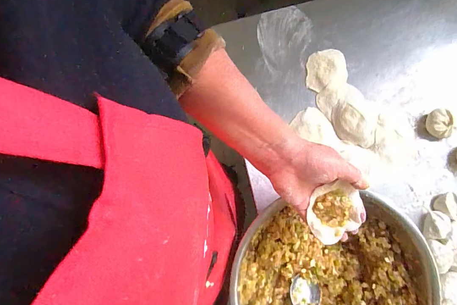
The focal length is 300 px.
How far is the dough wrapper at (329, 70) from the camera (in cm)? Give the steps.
Edge pixels: (320, 50), (320, 92)
Physical span ≈ 7.2 cm
Span in the image = 92 − 50 = 42 px
Distance = focal length × physical span ÷ span in the image = 300 × 7.2 ÷ 42 = 51.4 cm
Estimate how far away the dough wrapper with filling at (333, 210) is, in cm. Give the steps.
Edge pixels: (335, 180), (335, 243)
Physical span ≈ 7.4 cm
Span in the image = 243 − 180 = 63 px
Distance = focal length × physical span ÷ span in the image = 300 × 7.4 ÷ 63 = 35.2 cm
